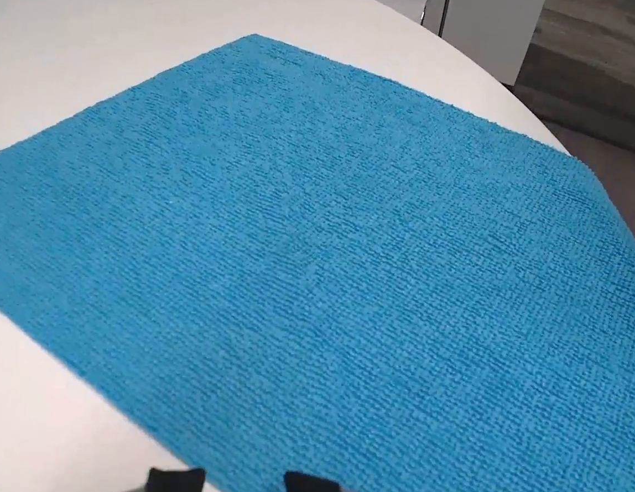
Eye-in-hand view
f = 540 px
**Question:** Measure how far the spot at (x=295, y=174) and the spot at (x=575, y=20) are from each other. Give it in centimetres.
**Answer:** 316.5

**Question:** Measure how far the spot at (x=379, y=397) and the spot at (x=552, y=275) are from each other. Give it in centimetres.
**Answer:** 9.4

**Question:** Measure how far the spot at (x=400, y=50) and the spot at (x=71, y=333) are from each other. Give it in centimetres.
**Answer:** 27.3

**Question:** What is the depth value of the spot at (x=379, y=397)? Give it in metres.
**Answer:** 0.157

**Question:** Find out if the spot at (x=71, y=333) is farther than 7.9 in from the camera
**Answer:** No

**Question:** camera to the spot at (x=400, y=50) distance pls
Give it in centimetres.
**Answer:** 35.0

